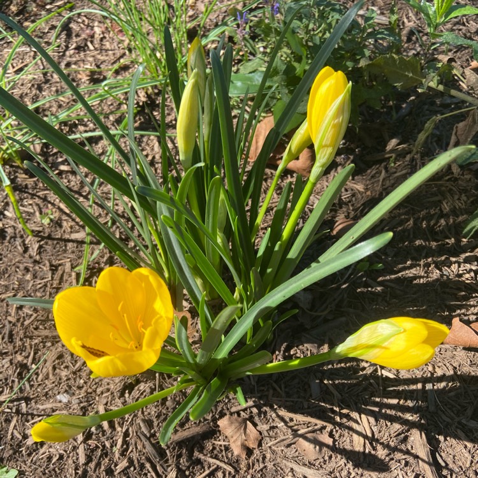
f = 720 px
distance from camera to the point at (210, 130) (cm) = 36.6
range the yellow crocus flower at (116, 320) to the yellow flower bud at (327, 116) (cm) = 13.2
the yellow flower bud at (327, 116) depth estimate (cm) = 30.8
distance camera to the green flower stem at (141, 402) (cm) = 33.9
